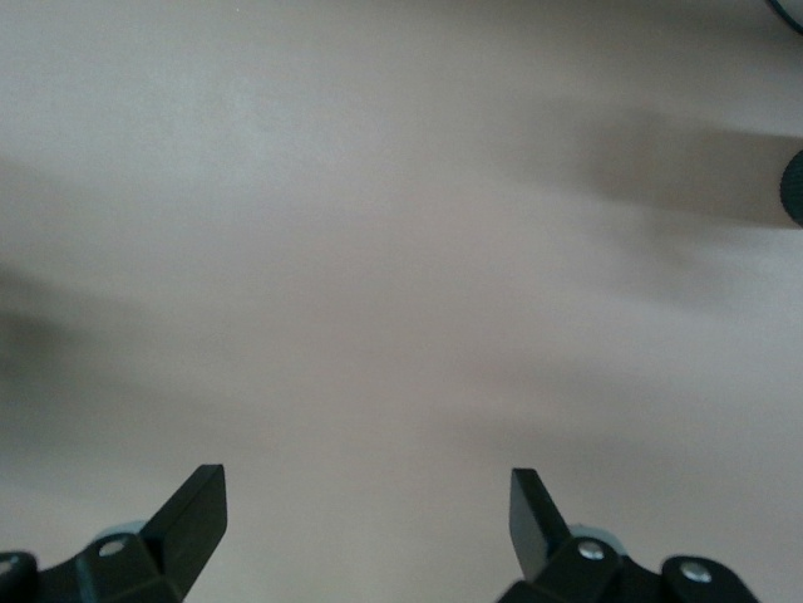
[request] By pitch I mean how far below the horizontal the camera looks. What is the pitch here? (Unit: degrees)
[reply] around 81 deg
